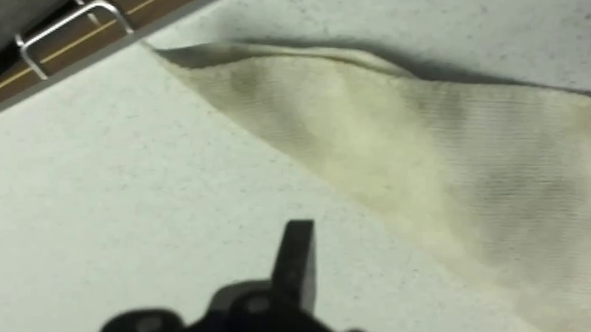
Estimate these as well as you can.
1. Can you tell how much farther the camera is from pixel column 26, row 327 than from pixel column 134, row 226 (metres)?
0.143 m
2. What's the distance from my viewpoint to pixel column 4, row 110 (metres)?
0.372 m
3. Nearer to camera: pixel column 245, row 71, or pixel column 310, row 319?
pixel column 310, row 319
